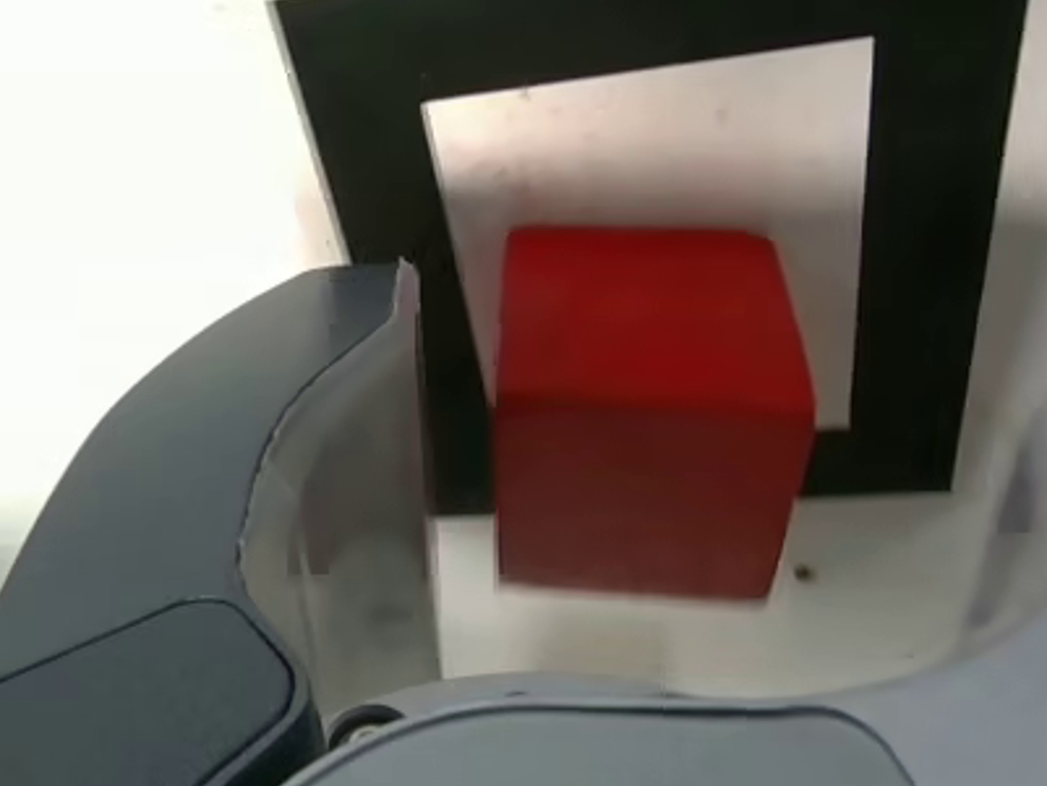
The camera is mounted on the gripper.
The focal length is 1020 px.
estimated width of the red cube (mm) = 39
